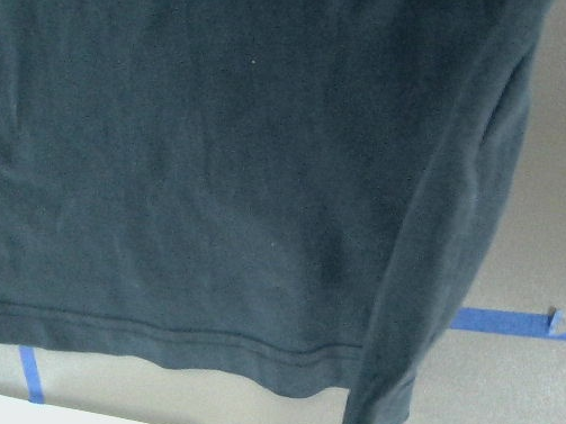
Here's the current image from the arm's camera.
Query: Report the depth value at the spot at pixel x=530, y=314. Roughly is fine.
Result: I'd estimate 20 cm.
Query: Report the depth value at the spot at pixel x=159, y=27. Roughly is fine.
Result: I'd estimate 22 cm.
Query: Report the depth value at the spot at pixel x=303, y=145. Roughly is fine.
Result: I'd estimate 21 cm.
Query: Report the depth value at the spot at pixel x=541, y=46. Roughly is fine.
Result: I'd estimate 17 cm.
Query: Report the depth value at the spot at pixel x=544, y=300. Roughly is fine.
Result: I'd estimate 20 cm.
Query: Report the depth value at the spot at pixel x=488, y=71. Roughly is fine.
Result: I'd estimate 18 cm.
